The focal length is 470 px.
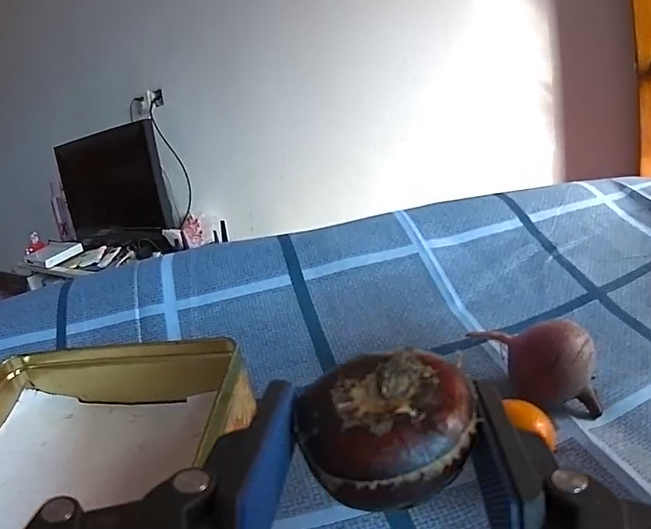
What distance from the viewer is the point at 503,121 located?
113.7 cm

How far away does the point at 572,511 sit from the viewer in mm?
63

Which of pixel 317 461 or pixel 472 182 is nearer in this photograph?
pixel 317 461

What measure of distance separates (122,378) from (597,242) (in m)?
0.39

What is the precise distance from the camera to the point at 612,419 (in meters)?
0.21

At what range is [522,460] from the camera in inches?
3.08

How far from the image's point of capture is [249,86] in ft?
4.88

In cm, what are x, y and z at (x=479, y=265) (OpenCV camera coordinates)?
(12.3, 0.1, 35.9)

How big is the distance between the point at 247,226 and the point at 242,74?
1.832 feet

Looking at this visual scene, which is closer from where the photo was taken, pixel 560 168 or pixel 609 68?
pixel 609 68

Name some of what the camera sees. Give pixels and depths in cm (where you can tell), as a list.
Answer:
- gold tin [36, 362]: 28.7 cm
- water chestnut [385, 438]

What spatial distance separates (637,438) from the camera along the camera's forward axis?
18.8 cm

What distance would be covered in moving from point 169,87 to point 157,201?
1.474ft

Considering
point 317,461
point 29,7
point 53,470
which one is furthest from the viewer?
point 29,7

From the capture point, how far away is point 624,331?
0.890 ft

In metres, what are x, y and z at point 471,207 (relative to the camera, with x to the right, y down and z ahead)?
(0.132, -0.052, 0.404)

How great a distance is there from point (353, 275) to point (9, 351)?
1.010 ft

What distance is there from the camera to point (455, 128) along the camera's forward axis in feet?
3.98
